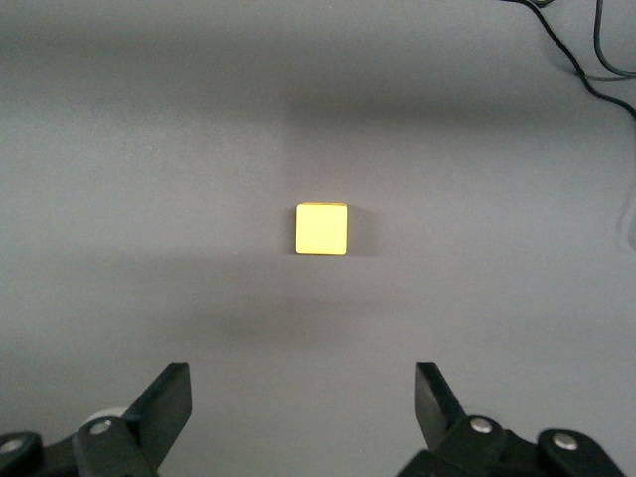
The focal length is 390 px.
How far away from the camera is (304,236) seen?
1.259 ft

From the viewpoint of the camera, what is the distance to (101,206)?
445 mm

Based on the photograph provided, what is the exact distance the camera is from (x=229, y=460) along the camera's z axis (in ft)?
1.586

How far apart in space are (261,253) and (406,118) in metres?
0.218

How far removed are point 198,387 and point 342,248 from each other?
25.8cm

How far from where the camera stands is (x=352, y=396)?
18.13 inches

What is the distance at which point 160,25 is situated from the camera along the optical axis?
1.352 feet

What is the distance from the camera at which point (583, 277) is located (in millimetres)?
423

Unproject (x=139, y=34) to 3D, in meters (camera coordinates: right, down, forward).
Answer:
(-0.197, -0.224, 0.415)

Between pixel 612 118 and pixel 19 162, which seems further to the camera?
pixel 19 162

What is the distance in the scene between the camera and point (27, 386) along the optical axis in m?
0.486

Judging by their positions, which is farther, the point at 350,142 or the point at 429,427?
the point at 350,142

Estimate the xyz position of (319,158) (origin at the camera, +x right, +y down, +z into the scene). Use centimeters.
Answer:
(-0.1, -8.9, 42.2)

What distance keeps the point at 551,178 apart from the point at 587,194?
1.71 inches

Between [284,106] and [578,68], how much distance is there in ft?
1.007

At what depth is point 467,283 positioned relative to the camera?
432mm

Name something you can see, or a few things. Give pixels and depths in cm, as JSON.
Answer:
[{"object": "block", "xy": [322, 229], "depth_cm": 38.2}]
